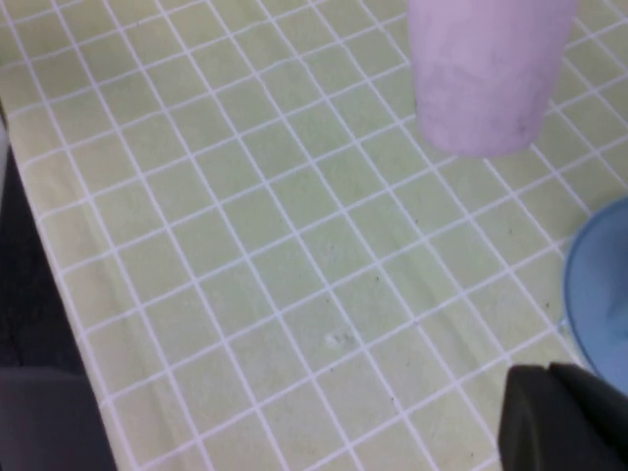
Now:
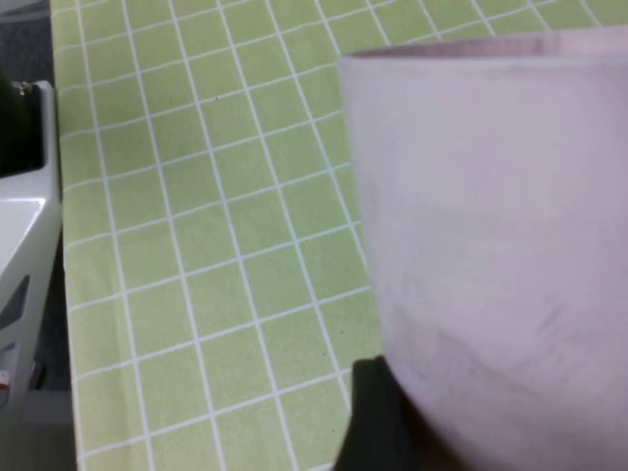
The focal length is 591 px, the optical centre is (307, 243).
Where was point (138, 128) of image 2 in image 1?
[68, 55]
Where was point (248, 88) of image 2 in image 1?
[166, 13]
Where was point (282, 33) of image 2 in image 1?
out of view
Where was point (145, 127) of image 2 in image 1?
[74, 54]
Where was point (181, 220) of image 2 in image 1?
[128, 130]
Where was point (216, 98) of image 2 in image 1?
[137, 23]
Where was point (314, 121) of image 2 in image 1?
[232, 35]
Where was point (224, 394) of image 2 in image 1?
[201, 263]
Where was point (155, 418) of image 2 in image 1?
[144, 291]
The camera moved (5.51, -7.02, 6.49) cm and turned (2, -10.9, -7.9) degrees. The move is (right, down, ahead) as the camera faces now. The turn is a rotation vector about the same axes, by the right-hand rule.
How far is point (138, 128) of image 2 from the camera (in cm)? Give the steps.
Match in image 1: (68, 55)
Lens distortion: small
With the camera's turn undone = (68, 55) rotated by (-2, 10.9, 7.9) degrees = (217, 65)
Parallax in x = 217 - 138 = 79 px
Pixels from centre = 217 - 307 = -90 px
Depth = (focal length * move right - pixels from centre * move ahead) / parallax = (591 * 5.51 - (-90) * 6.49) / 79 = (3256.41 - (-584.1)) / 79 = 3840.51 / 79 = 48.6 cm
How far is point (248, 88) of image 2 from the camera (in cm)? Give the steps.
Match in image 1: (166, 13)
Lens distortion: small
With the camera's turn undone = (166, 13) rotated by (-2, 10.9, 7.9) degrees = (312, 32)
Parallax in x = 312 - 248 = 64 px
Pixels from centre = 312 - 307 = 5 px
Depth = (focal length * move right - pixels from centre * move ahead) / parallax = (591 * 5.51 - 5 * 6.49) / 64 = (3256.41 - 32.45) / 64 = 3223.96 / 64 = 50.4 cm
